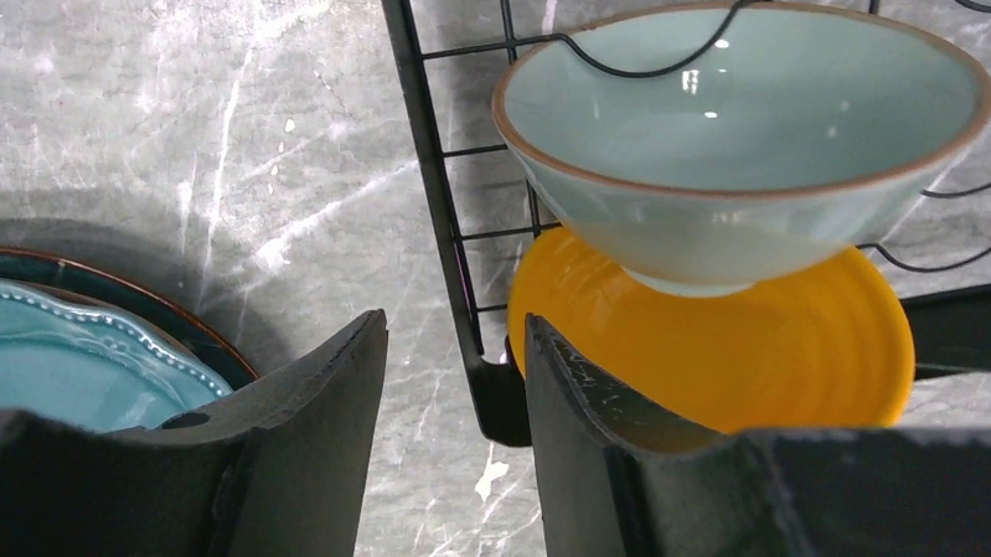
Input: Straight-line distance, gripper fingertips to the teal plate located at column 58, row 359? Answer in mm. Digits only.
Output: 191
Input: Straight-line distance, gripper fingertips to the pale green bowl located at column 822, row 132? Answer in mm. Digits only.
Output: 126
